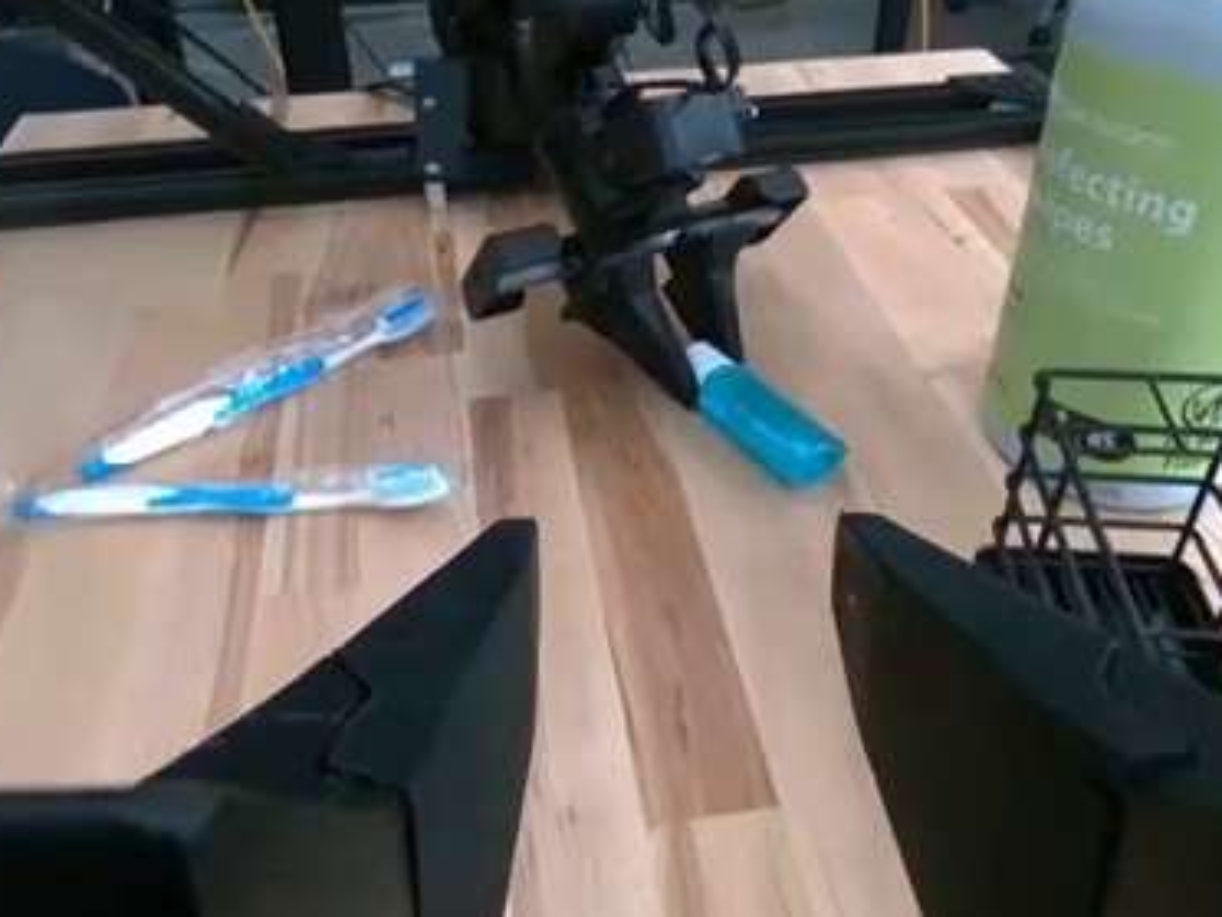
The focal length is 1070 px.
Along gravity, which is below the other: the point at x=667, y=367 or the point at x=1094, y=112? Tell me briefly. The point at x=667, y=367 is lower.
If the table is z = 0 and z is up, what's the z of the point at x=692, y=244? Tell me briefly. It's 5.0 centimeters up.
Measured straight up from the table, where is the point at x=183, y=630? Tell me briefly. Its height is 0.0 centimeters.
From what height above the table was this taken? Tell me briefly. It's 31.4 centimeters up.
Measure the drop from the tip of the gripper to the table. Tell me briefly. I'd estimate 23.3 centimeters.
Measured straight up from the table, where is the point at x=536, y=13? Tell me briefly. Its height is 16.3 centimeters.
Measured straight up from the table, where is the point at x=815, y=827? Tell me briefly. Its height is 0.0 centimeters.
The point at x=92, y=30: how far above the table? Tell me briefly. It's 11.5 centimeters up.
